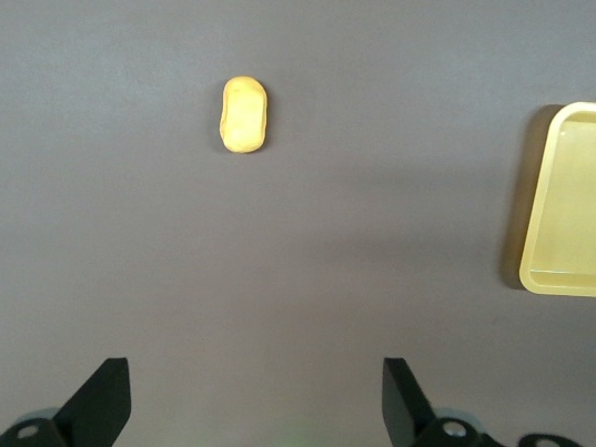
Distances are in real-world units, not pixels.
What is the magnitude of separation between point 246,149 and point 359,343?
330mm

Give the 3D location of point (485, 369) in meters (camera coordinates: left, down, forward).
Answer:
(-0.285, 0.223, 0.659)

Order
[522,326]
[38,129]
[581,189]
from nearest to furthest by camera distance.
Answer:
1. [38,129]
2. [581,189]
3. [522,326]

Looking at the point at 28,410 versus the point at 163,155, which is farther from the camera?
the point at 28,410

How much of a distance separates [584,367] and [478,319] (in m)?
0.19

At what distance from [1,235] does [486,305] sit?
701 millimetres

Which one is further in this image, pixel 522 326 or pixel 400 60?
pixel 522 326

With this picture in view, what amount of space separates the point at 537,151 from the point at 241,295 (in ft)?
1.49

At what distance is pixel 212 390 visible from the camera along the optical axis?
65.2 centimetres

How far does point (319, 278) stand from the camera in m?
0.62

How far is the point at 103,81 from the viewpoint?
545mm

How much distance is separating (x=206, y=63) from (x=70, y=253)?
32.4 centimetres

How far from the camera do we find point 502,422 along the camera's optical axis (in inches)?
26.77

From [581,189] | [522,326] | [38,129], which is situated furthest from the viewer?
[522,326]

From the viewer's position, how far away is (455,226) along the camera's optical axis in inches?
23.91

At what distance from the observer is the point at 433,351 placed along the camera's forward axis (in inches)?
25.57

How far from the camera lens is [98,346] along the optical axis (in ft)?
2.06

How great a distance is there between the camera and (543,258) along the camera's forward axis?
0.62 metres

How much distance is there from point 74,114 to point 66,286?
243 millimetres

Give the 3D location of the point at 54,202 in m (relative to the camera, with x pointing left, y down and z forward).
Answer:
(0.334, -0.029, 0.577)

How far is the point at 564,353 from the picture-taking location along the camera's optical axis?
65.7 cm

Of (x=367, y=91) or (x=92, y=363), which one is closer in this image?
(x=367, y=91)

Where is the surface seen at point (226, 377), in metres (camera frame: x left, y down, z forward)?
(0.108, 0.234, 0.648)
